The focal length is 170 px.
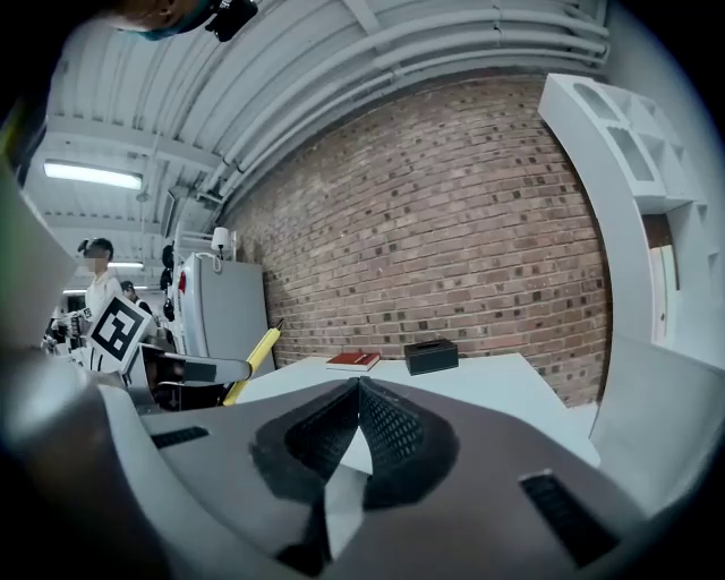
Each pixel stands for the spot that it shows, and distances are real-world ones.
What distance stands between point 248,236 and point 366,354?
1.61 metres

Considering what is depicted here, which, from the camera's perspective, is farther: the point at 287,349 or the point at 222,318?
the point at 287,349

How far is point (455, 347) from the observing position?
0.61 meters

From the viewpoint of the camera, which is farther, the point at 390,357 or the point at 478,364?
the point at 390,357

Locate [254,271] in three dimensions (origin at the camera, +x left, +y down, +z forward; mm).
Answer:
(836, -153, 1196)

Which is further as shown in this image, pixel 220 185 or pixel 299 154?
pixel 220 185

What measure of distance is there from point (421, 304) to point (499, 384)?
46.2 cm

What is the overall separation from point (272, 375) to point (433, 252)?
102.9cm

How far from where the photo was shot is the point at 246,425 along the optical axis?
0.05 m

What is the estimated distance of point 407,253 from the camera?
815 mm

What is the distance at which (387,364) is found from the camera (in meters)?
0.80

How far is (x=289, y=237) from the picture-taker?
1206mm

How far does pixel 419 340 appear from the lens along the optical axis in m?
0.79

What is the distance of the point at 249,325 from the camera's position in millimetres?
1094

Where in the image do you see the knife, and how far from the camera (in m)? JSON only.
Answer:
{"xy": [254, 361], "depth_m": 0.191}

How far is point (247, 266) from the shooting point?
114.5 centimetres

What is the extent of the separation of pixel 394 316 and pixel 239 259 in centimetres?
172.8

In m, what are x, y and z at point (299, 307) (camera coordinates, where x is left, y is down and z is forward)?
(0.438, 0.115, 1.153)
